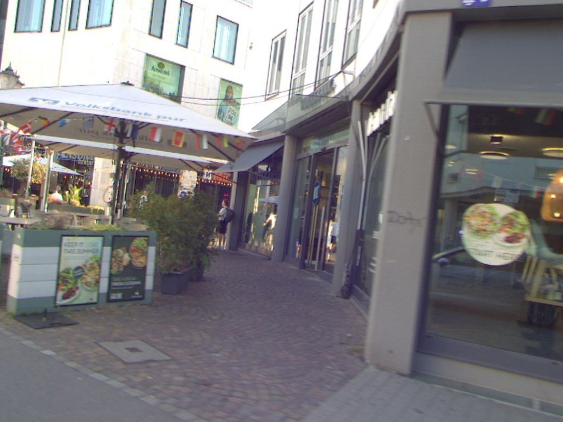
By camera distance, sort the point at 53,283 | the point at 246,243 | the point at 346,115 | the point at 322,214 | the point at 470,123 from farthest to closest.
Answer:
the point at 246,243 > the point at 322,214 > the point at 346,115 > the point at 470,123 > the point at 53,283

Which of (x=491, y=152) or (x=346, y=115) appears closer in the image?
(x=491, y=152)

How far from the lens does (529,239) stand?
6162mm

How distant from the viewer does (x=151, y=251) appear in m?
7.85

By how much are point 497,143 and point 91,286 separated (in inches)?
216

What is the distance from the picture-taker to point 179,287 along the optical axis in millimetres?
8948

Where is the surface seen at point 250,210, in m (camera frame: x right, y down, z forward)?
(-1.18, -0.01, 20.92)

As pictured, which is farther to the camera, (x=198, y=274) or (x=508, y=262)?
(x=198, y=274)

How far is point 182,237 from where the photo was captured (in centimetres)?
903

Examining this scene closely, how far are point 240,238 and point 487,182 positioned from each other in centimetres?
1020

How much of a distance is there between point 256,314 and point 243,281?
311 cm

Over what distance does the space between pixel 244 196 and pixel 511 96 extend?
16087 mm

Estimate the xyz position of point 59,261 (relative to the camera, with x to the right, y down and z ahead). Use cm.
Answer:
(-269, 59, 666)

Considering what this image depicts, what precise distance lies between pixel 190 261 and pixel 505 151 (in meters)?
5.00

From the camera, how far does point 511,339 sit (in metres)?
10.00

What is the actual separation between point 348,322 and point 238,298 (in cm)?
194

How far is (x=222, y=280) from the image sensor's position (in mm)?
11137

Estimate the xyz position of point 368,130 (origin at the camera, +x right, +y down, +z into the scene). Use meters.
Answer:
(1.64, -1.47, 10.91)

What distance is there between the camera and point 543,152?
7345 mm

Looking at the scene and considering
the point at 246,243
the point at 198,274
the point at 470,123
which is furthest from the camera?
the point at 246,243

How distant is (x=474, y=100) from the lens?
16.9 ft

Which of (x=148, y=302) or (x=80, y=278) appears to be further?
(x=148, y=302)

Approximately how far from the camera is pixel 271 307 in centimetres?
881
